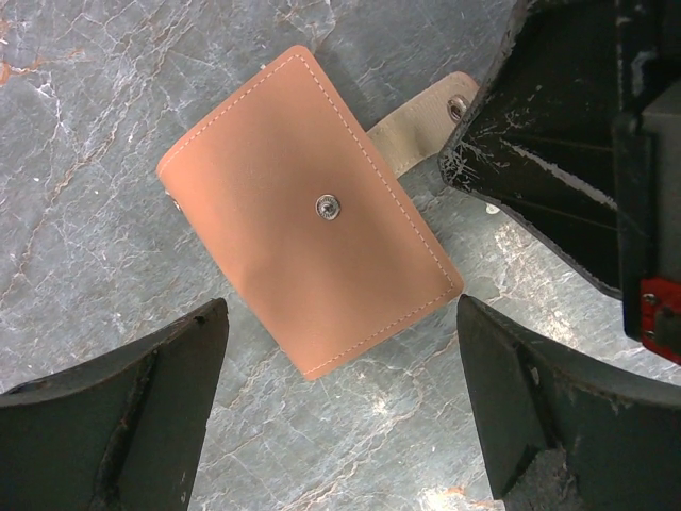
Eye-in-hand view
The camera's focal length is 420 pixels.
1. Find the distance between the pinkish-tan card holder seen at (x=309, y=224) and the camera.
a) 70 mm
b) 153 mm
b) 153 mm
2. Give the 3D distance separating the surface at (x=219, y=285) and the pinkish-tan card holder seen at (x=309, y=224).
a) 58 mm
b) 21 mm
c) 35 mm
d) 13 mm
a) 58 mm
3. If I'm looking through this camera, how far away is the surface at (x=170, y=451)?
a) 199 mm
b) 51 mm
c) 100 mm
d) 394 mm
c) 100 mm
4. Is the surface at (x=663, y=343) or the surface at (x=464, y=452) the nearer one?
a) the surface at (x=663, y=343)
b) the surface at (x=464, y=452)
a) the surface at (x=663, y=343)
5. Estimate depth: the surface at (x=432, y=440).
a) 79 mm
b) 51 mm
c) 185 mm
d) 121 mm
c) 185 mm
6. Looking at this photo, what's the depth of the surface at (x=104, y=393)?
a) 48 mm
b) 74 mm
b) 74 mm
